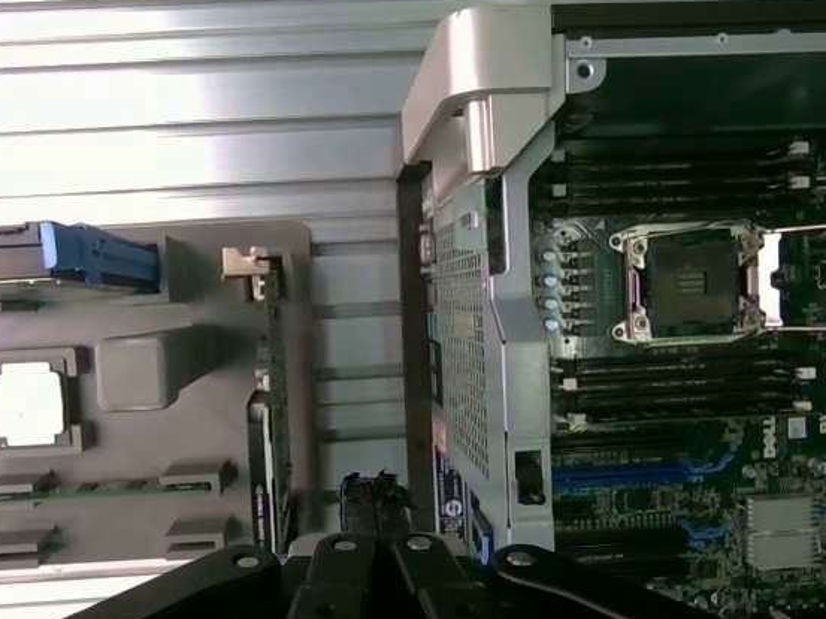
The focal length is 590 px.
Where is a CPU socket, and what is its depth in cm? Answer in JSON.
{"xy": [692, 284], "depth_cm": 36.0}
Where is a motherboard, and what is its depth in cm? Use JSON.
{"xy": [678, 257], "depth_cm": 35.9}
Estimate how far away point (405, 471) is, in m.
0.38
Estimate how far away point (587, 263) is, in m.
0.36
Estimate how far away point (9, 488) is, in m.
0.34
